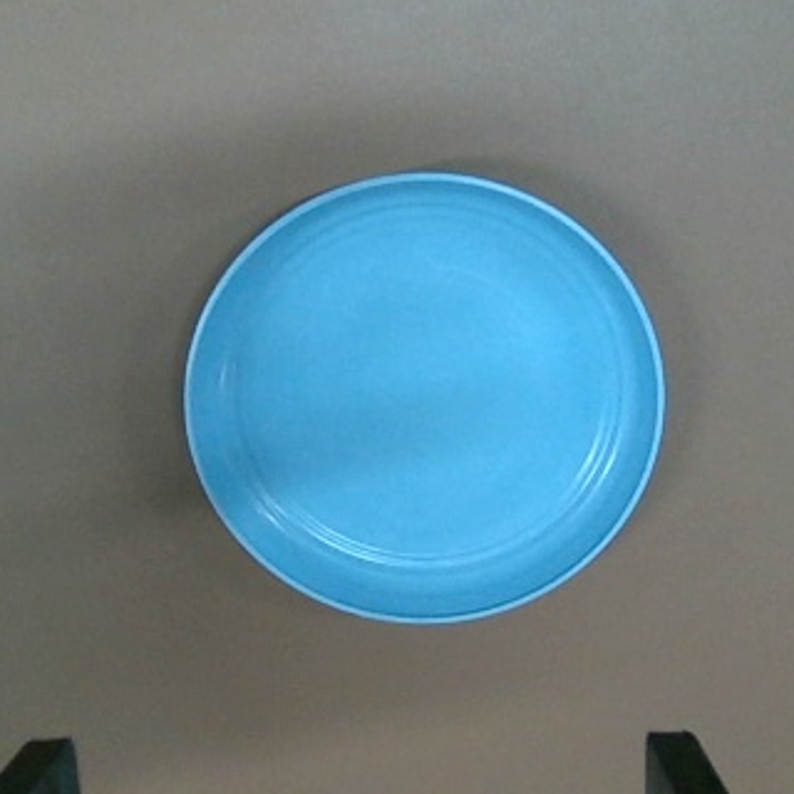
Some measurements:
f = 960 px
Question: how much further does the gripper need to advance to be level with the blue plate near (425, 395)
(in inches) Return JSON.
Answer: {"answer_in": 10.0}

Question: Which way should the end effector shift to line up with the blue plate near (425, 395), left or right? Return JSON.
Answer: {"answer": "right"}

